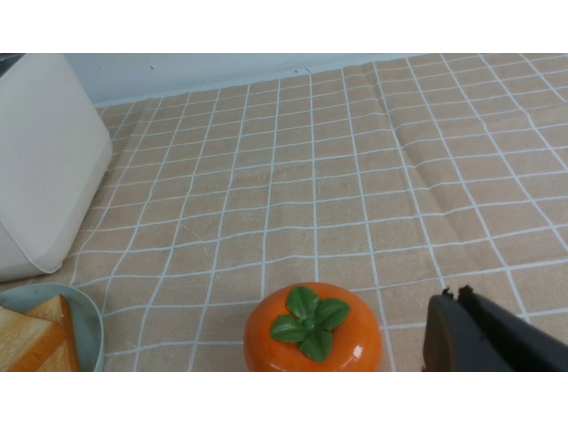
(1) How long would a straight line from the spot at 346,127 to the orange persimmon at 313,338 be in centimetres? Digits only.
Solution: 35
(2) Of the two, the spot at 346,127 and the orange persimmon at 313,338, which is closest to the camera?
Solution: orange persimmon at 313,338
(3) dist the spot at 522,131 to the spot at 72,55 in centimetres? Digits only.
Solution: 67
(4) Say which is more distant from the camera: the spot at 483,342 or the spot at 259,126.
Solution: spot at 259,126
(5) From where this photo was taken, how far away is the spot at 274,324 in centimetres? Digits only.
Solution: 28
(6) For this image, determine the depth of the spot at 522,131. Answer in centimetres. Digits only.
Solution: 48
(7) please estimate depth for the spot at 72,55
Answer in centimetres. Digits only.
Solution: 72
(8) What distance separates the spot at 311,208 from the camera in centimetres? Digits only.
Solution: 46
